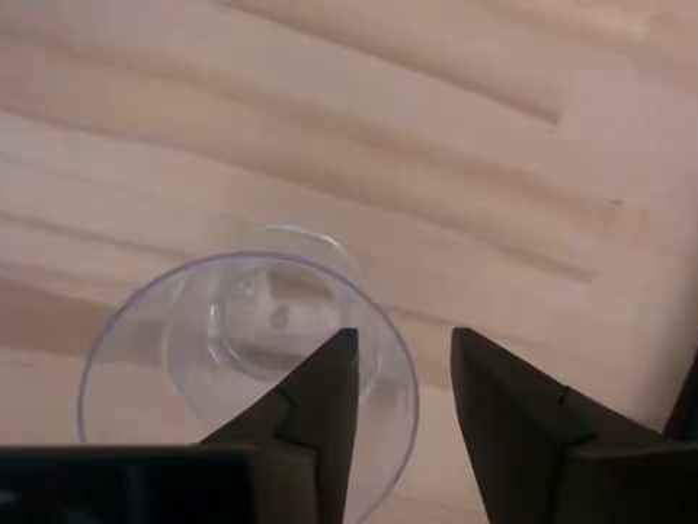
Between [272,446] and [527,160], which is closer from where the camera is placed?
[272,446]

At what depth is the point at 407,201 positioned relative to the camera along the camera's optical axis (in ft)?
0.61

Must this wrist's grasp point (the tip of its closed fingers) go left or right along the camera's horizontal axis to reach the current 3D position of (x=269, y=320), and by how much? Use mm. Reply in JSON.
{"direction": "left", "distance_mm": 47}

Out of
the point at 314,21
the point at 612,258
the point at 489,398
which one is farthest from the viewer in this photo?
the point at 612,258

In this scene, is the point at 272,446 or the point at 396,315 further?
the point at 396,315

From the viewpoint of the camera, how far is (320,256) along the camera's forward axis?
0.19 metres

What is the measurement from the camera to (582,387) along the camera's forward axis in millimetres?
204

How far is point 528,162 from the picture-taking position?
0.19 m

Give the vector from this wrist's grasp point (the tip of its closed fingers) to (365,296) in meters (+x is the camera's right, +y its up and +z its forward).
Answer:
(-0.008, 0.006, 0.083)

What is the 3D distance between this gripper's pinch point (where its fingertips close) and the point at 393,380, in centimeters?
9.4

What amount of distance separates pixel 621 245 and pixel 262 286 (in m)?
0.15

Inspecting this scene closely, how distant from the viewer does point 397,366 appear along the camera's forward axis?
0.645ft

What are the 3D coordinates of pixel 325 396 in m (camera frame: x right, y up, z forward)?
(-0.004, -0.020, 0.071)

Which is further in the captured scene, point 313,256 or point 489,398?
point 313,256

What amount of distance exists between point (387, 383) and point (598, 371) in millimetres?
94

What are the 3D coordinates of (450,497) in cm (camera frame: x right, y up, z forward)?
(4.6, -10.6, 20.8)

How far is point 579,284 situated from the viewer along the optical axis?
196 mm

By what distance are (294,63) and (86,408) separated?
0.16 meters

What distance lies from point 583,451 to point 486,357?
0.107 feet

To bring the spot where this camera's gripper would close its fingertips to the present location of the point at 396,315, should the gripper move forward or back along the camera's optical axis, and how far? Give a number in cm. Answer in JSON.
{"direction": "forward", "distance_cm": 8.5}

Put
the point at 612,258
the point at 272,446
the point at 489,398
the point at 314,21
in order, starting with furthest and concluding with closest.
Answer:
the point at 612,258, the point at 314,21, the point at 489,398, the point at 272,446

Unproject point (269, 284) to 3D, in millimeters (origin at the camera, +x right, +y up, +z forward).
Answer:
(-31, -9, 188)

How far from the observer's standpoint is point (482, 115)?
18.2cm

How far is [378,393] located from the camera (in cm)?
19.8

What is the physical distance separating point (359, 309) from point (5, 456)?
159 millimetres

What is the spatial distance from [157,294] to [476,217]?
0.13 metres

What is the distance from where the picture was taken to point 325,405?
0.07 meters
